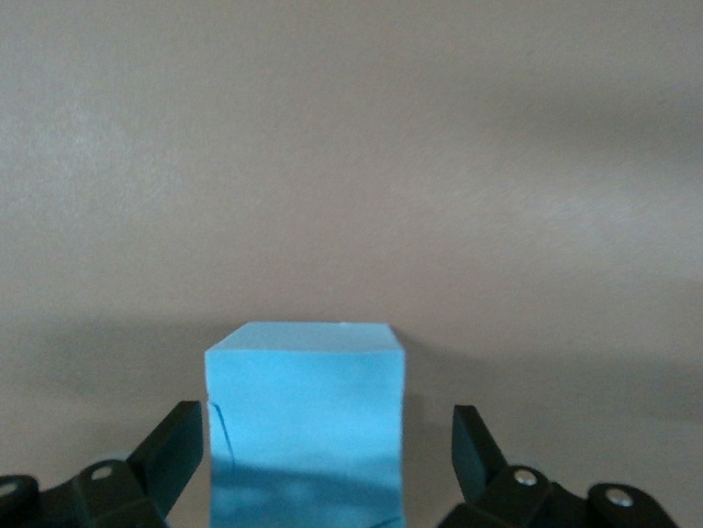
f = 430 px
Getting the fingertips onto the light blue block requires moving 4 millimeters left, 25 millimeters up and 37 millimeters back.
